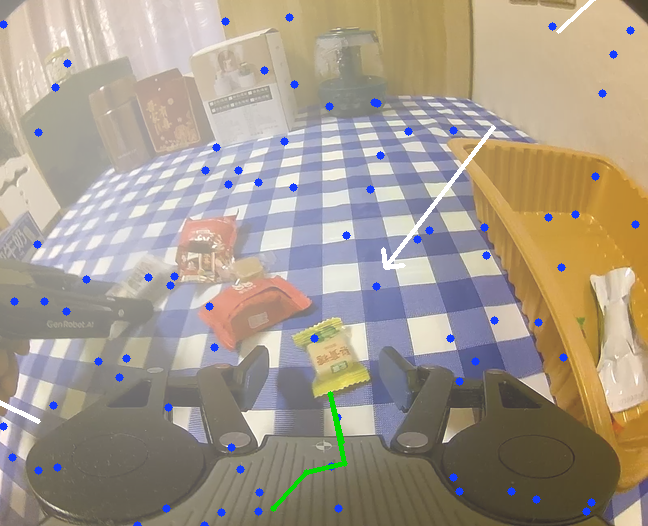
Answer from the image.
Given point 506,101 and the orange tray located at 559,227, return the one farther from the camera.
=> point 506,101
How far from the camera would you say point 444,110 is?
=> 47.9 centimetres
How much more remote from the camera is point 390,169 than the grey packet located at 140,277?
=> 9.8 centimetres
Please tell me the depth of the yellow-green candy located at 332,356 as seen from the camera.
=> 16.8 centimetres
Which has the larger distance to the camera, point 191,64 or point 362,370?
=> point 191,64
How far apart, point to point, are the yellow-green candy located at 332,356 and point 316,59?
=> 49.9 centimetres
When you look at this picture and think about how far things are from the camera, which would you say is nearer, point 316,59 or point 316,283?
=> point 316,283
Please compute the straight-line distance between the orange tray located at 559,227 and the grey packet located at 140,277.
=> 39.8 centimetres
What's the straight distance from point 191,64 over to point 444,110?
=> 46.0 centimetres
